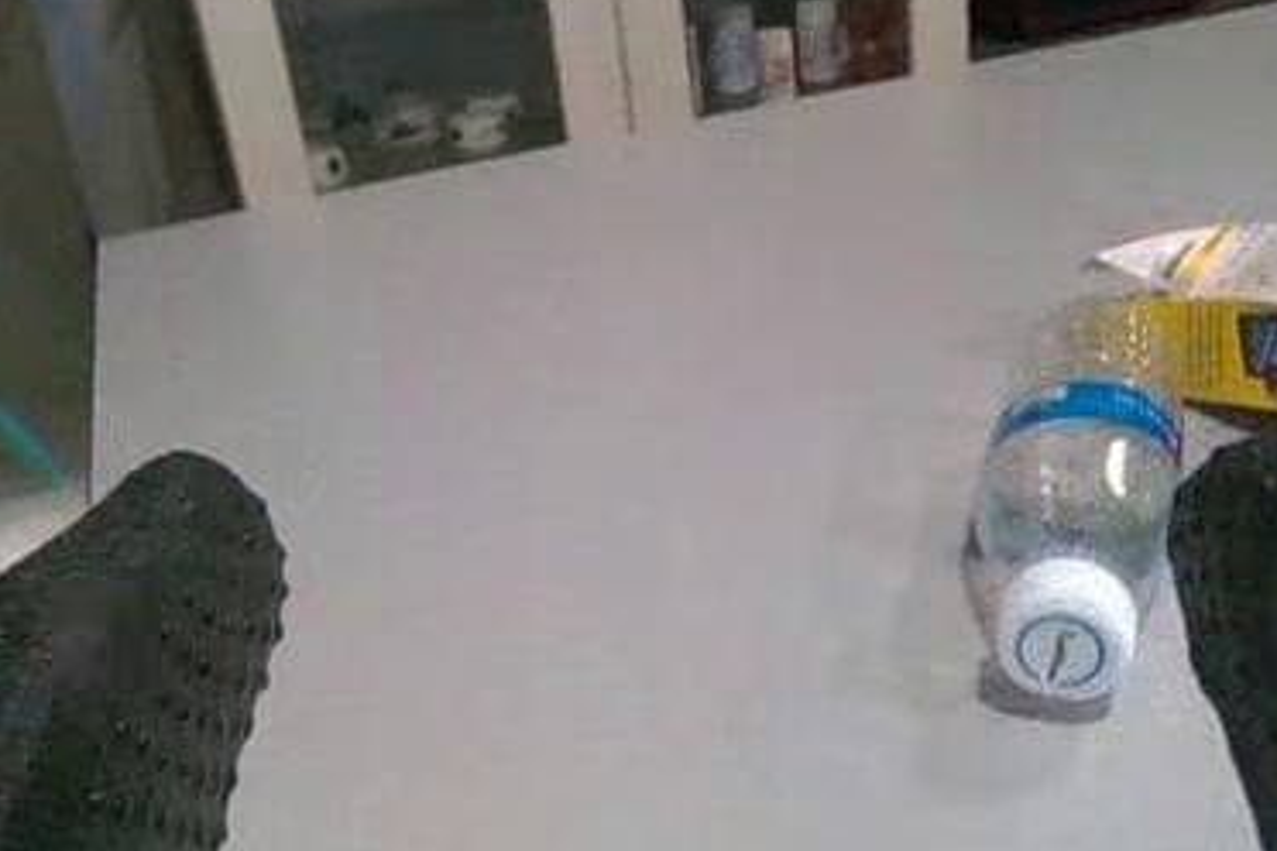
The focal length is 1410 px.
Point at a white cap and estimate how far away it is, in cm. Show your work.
Location: (1069, 619)
Edges: (996, 614), (1134, 642)
Span in pixels = √((1134 − 996)² + (642 − 614)²) = 141 px
Actual span ≈ 2.9 cm
Depth = focal length × actual span / span in pixels = 1410 × 2.9 / 141 = 29.0 cm
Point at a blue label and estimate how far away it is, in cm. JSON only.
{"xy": [1086, 399], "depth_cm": 35.9}
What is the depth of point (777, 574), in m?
0.390
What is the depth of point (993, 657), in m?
0.346
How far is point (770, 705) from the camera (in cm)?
33.9
